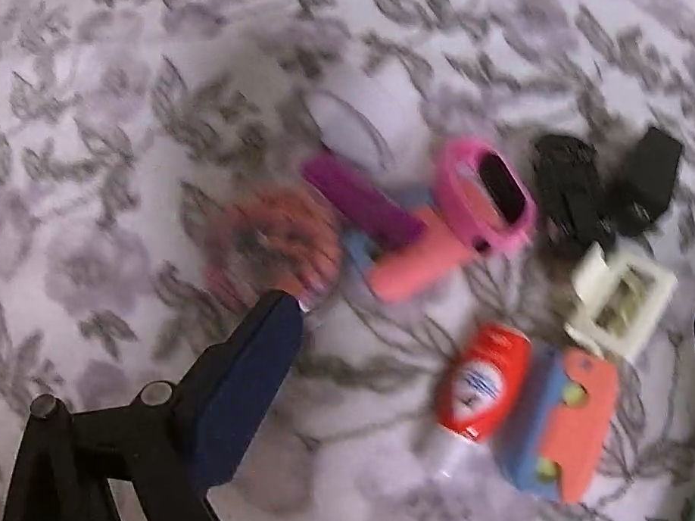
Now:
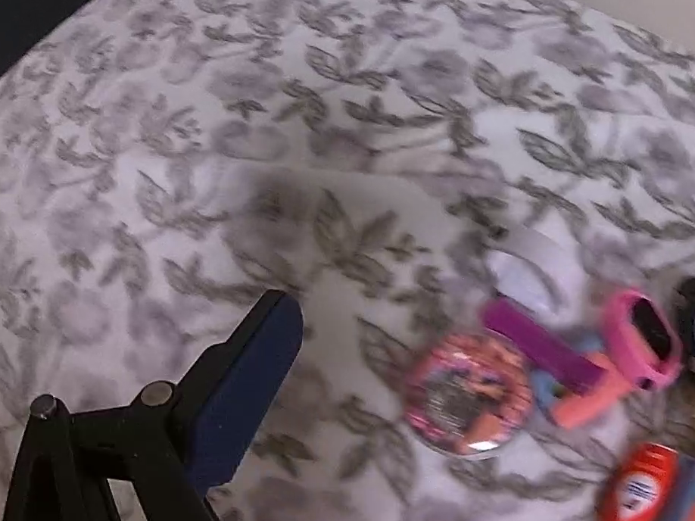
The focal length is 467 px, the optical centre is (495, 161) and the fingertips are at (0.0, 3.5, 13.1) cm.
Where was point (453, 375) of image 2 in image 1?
[256, 232]
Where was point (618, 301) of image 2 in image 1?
[457, 154]
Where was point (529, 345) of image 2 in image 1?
[344, 199]
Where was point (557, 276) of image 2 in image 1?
[385, 126]
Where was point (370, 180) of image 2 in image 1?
[209, 44]
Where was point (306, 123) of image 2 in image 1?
[163, 3]
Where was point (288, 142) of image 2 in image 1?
[143, 22]
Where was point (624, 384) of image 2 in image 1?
[458, 247]
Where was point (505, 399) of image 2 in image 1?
[308, 257]
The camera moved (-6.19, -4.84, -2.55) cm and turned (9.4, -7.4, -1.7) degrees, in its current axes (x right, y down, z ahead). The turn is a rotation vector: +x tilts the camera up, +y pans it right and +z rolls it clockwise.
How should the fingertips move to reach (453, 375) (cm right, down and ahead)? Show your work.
In image 1: (256, 232)
Lens distortion: too large to triangulate
Estimated depth ≈ 21.3 cm
Right of the camera ≈ -2.1 cm
Down from the camera ≈ 10.6 cm
Offset = (right, down, depth) - fingertips = (-2.1, 10.6, 21.3) - (0.0, 3.5, 13.1) = (-2.1, 7.1, 8.2) cm
Would closing now pinch that exact spot? no
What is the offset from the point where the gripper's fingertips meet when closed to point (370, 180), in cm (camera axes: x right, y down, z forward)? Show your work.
In image 1: (209, 44)
Lens distortion: too large to triangulate
Estimated depth ≈ 30.4 cm
Right of the camera ≈ -8.3 cm
Down from the camera ≈ 1.3 cm
Offset = (right, down, depth) - fingertips = (-8.3, 1.3, 30.4) - (0.0, 3.5, 13.1) = (-8.3, -2.2, 17.3) cm
Would closing now pinch that exact spot? no
